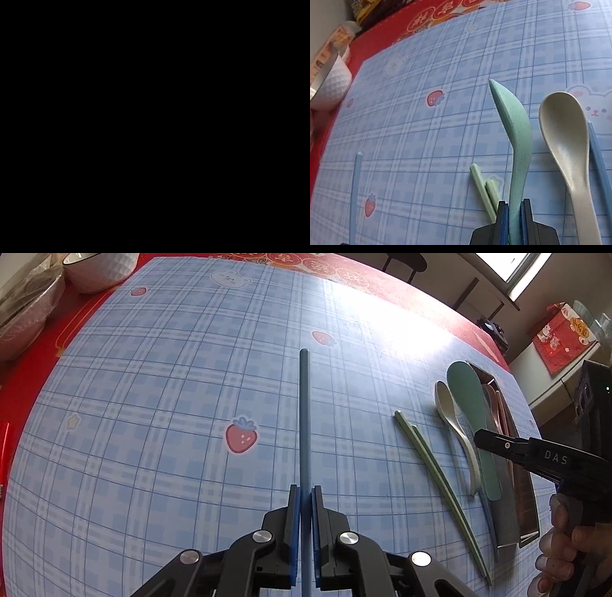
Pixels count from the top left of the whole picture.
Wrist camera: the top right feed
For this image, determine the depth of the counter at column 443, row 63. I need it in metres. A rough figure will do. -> Roughly 0.32 metres.
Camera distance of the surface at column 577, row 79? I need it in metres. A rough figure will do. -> Roughly 0.19 metres.
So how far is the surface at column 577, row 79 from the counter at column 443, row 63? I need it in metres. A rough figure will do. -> I'd say 0.19 metres.
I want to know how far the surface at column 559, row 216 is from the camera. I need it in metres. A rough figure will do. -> Roughly 0.14 metres from the viewpoint.
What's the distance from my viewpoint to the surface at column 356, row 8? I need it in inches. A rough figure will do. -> That's 34 inches.
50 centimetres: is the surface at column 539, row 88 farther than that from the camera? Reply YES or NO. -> NO
